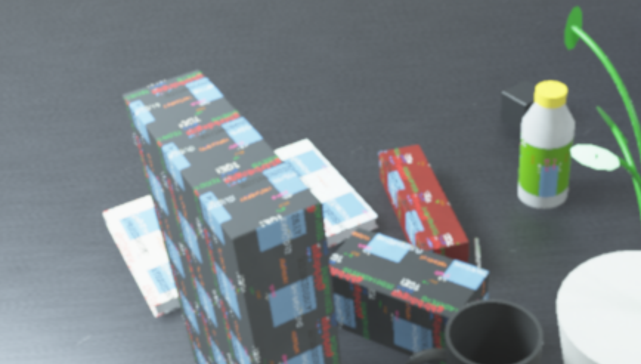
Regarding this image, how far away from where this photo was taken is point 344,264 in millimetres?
816

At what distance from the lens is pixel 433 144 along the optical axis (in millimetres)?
1072

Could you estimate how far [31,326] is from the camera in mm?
890

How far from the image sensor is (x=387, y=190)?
997mm

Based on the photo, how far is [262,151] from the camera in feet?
1.899

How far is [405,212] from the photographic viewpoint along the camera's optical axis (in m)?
0.921

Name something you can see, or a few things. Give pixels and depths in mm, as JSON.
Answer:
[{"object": "bottle", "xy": [545, 148], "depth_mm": 915}, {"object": "box", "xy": [250, 284], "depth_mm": 537}]

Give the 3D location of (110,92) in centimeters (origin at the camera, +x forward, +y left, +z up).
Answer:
(123.4, 28.1, 11.9)

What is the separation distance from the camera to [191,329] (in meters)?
0.769

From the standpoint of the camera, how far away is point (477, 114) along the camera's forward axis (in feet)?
3.653

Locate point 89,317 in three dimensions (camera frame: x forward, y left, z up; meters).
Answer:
(0.892, 0.227, -0.133)
